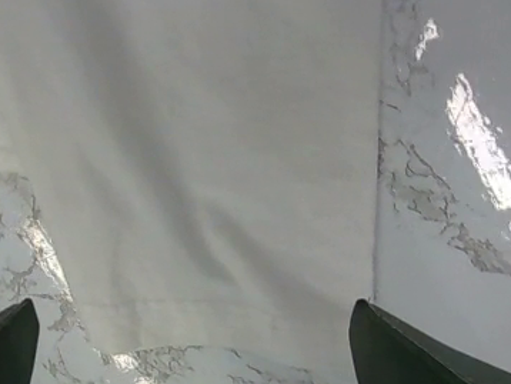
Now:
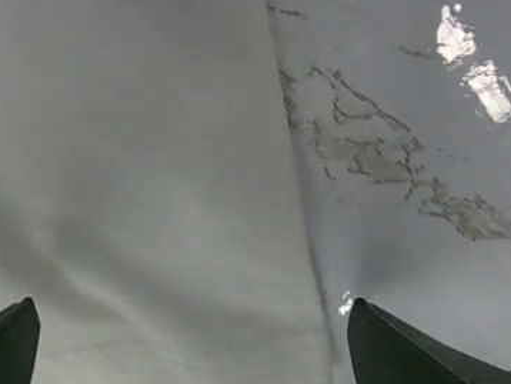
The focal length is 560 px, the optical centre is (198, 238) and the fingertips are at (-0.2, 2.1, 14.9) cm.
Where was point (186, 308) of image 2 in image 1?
[281, 282]
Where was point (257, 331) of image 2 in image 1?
[325, 312]
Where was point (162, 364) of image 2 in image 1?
[252, 325]
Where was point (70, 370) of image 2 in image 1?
[186, 317]
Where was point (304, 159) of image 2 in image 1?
[382, 194]
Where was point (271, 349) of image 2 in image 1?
[333, 326]
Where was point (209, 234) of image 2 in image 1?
[309, 231]
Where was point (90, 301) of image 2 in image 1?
[216, 262]
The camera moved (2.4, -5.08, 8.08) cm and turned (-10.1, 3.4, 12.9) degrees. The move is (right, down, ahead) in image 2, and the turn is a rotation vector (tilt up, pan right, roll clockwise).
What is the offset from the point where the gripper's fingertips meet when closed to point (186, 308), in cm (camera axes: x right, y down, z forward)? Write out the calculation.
Same point in image 1: (281, 282)
Lens distortion: small
Corrected for the turn = (281, 282) rotated by (10.1, -3.4, -12.9) degrees = (244, 168)
Shift in y = 168 − 308 = -140 px
Pixels from centre = 168 − 238 = -70 px
Depth = (focal length × move down − pixels from centre × move ahead) / shift = (560 × (-5.08) − (-70) × 8.08) / (-140) = (-2844.8 − (-565.6)) / (-140) = -2279.2 / (-140) = 16.3 cm
Right of the camera = (x − centre x) × depth / focal length = (186 − 198) × 16.3 / 560 = -0.3 cm
Down from the camera = (y − centre y) × depth / focal length = (308 − 238) × 16.3 / 560 = 2.0 cm
From the fingertips = (right, down, depth) − fingertips = (-0.3, 2.0, 16.3) − (-0.2, 2.1, 14.9) = (-0.1, -0.1, 1.4) cm
Between the fingers? maybe
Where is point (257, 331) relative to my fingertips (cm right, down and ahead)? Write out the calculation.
Same point in image 1: (325, 312)
Lens distortion: small
Corrected for the turn = (325, 312) rotated by (10.1, -3.4, -12.9) degrees = (292, 187)
Shift in y = 187 − 331 = -144 px
Pixels from centre = 187 − 238 = -51 px
Depth = (focal length × move down − pixels from centre × move ahead) / shift = (560 × (-5.08) − (-51) × 8.08) / (-144) = (-2844.8 − (-412.08)) / (-144) = -2432.72 / (-144) = 16.9 cm
Right of the camera = (x − centre x) × depth / focal length = (257 − 198) × 16.9 / 560 = 1.8 cm
Down from the camera = (y − centre y) × depth / focal length = (331 − 238) × 16.9 / 560 = 2.8 cm
From the fingertips = (right, down, depth) − fingertips = (1.8, 2.8, 16.9) − (-0.2, 2.1, 14.9) = (2.0, 0.7, 2.0) cm
Between the fingers? no
